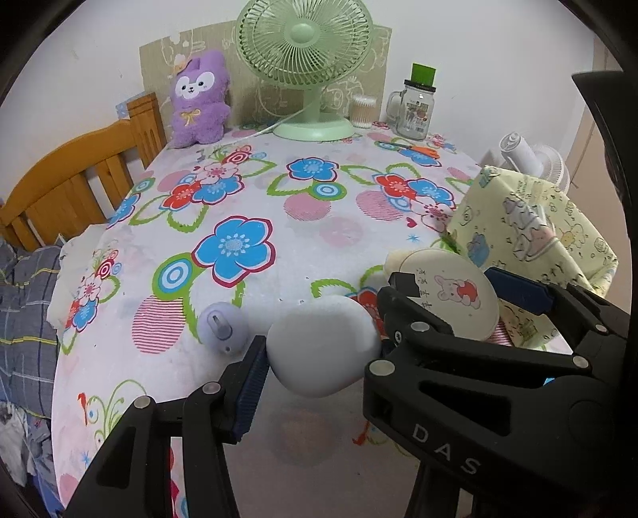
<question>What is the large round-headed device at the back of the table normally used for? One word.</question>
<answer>Cooling</answer>
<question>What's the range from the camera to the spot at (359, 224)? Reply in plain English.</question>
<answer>Close to 25.5 cm.</answer>
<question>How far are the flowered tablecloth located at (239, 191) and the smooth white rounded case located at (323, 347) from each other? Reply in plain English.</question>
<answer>Roughly 25.7 cm.</answer>
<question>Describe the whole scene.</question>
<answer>A black gripper reaches over a table covered with a colourful floral cloth, with a smooth white rounded object between its jaws. A green fan, a purple plush toy and a clear jar with a green top stand towards the back. A wooden headboard and dark bedding are on the left.</answer>
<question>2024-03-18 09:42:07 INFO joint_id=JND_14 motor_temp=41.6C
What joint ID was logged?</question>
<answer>The joint ID is JND_14.</answer>
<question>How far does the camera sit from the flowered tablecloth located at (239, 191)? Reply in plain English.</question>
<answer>29.0 cm, roughly.</answer>
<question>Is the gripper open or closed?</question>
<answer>The gripper is open.</answer>
